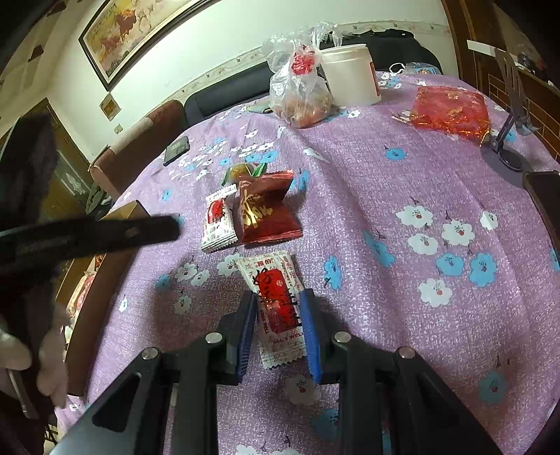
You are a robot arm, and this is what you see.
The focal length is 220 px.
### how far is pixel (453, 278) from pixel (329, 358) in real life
9.4 cm

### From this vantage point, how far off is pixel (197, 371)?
5.7 cm

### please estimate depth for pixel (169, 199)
31.1 cm

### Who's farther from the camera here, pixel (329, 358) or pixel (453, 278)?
pixel (453, 278)

